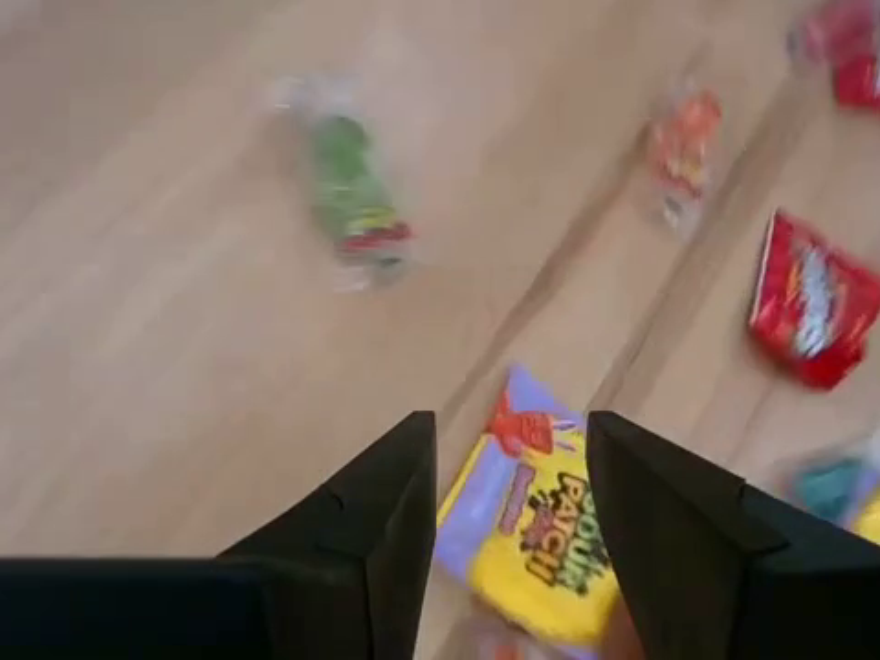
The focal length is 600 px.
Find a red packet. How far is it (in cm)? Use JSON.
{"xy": [820, 299], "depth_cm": 27.3}
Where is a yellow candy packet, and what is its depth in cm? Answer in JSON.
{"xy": [517, 541], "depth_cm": 20.7}
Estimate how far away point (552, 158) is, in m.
0.247
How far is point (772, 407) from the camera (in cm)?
27.0
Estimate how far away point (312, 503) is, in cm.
7.0
